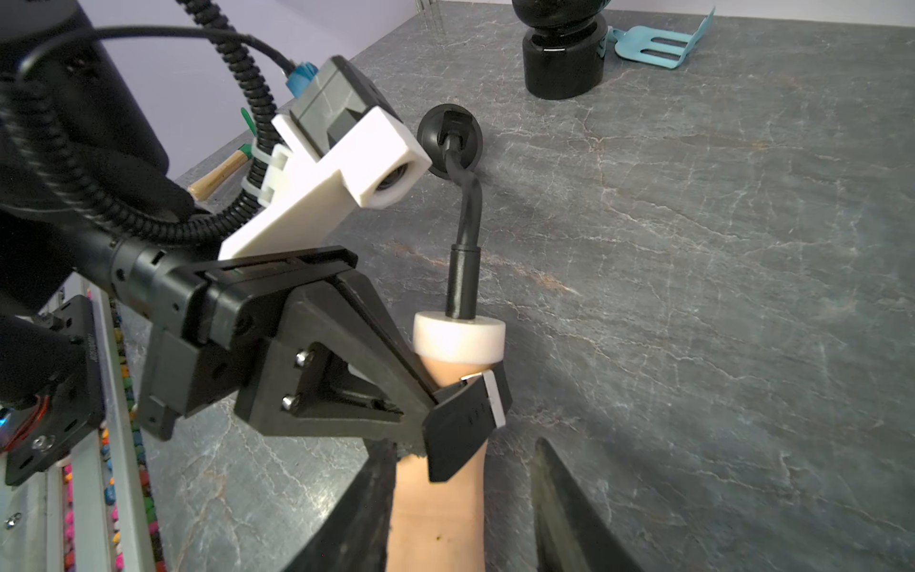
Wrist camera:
Q1. Moving right, would the suction cup be retreating from the gripper?
A1. No.

Q2. Moving right, would the black vase be retreating from the gripper?
A2. Yes.

Q3. do the fingertips undershoot the suction cup when the gripper goes 47cm forward?
A3. No.

